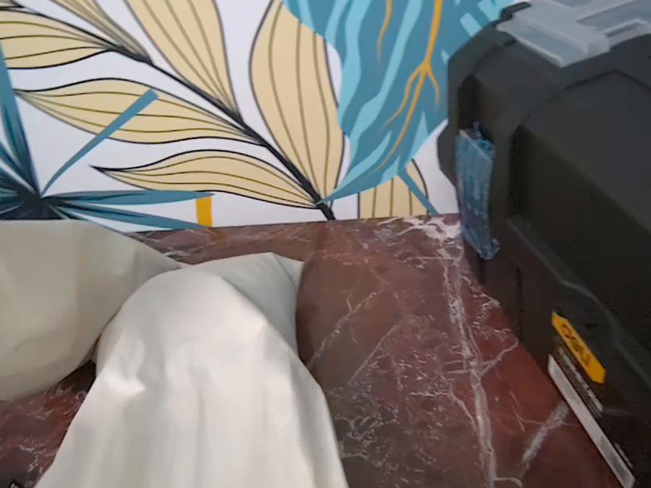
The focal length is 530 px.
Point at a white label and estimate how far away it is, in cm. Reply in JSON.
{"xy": [556, 373], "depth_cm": 34.2}
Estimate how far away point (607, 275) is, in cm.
24.5
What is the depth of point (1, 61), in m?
0.53
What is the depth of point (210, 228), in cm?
60.9
